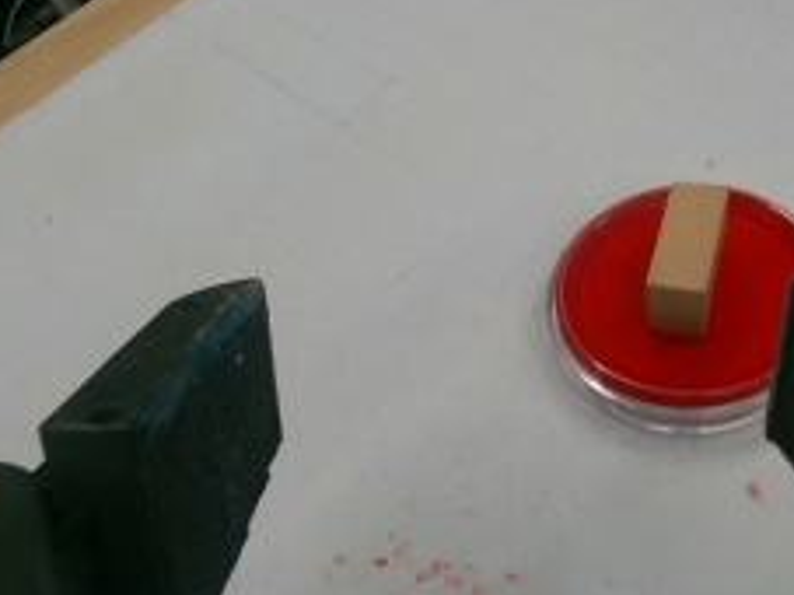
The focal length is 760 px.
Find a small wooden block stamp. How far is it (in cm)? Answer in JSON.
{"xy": [690, 260], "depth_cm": 19.0}
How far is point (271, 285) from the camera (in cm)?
26.6
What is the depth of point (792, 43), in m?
0.27
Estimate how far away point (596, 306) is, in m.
0.22
